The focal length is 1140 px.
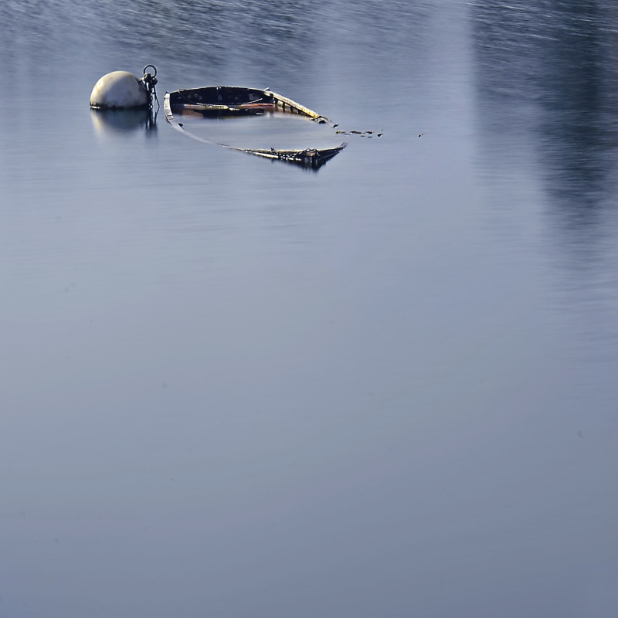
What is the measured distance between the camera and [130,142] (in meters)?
52.2

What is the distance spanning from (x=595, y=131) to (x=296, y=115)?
1440cm

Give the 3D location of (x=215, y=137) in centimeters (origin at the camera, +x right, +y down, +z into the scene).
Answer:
(-426, -777, 5169)

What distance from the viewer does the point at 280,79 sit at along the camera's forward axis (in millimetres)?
71250

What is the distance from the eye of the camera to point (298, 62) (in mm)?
79500

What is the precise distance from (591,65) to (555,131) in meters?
26.0

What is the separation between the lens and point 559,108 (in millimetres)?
59125

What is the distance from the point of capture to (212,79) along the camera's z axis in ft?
240

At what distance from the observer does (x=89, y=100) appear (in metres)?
64.2

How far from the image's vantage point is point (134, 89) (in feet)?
201

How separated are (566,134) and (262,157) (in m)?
14.8

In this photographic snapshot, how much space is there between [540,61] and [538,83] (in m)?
10.7

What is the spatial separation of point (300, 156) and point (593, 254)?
53.0 ft

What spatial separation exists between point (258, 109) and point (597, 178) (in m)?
21.4

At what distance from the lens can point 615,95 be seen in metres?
63.0

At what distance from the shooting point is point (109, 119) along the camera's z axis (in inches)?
2335

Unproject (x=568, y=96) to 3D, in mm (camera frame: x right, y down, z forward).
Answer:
(14308, -11749, 62875)

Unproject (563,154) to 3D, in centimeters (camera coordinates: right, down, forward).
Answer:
(1045, -636, 4675)
